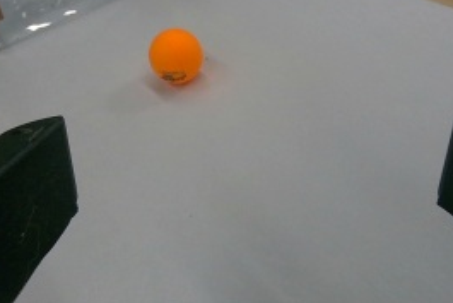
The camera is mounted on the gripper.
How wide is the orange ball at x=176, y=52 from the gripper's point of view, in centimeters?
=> 3.9 cm
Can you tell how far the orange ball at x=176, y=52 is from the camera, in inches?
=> 10.4 in
